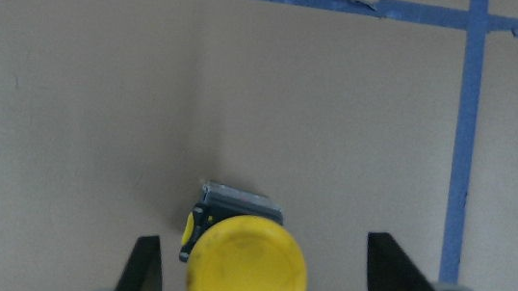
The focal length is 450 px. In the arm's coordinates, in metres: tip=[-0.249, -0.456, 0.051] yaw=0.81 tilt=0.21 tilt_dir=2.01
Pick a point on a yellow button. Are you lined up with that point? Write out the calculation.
Yellow button: at (247, 266)
Going straight down, the gripper lands at: (262, 253)
Gap right in the image ≈ -0.006 m
Gap up in the image ≈ 0.001 m
Image right, in the arm's axes = (cos(yaw), sin(yaw)) = (cos(0.81), sin(0.81)) = (0.689, 0.724)
Image up, in the arm's axes = (-sin(yaw), cos(yaw)) = (-0.724, 0.689)
Move = gap right × image right + gap up × image up = -0.006 × (0.689, 0.724) + 0.001 × (-0.724, 0.689) = (-0.005, -0.004) m
Goal = tip + move = (-0.249, -0.456) + (-0.005, -0.004) = (-0.254, -0.460) m
Length of the move = √((-0.005)² + (-0.004)²) = 0.006 m
Lined up (within 0.02 m)? 0.006 < 0.02, so yes
